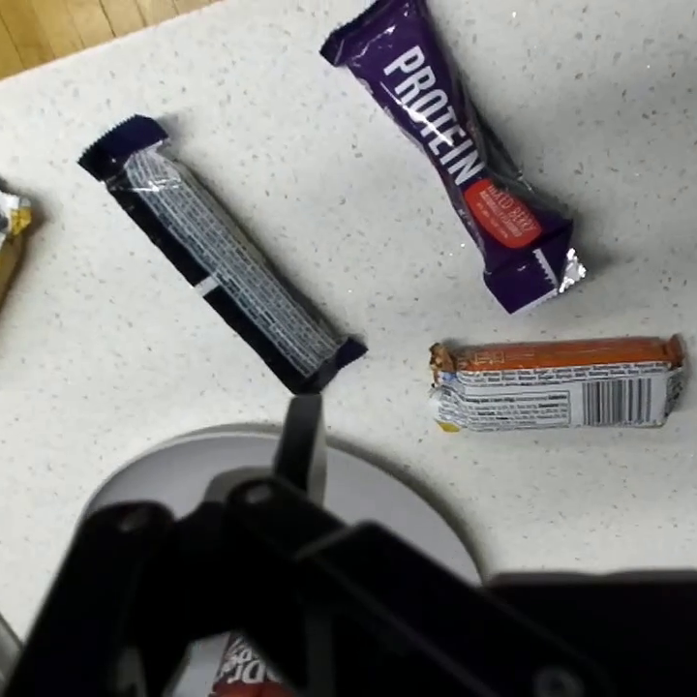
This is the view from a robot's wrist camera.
[request] what depth is the purple protein bar at pixel (453,145) at
Roughly is fine.
[reply] I'd estimate 11 inches.
[request] Tell me the distance from the viewpoint to the black bar at pixel (230,261). Roughly is fine.
[reply] Estimated at 13 inches.
[request] how big is the orange snack bar at pixel (560,385) lengthwise
Roughly is fine.
[reply] Estimated 5 inches.
[request] Does the orange snack bar at pixel (560,385) measure wider than 0.7 inches across? (Y/N)
[reply] Y.
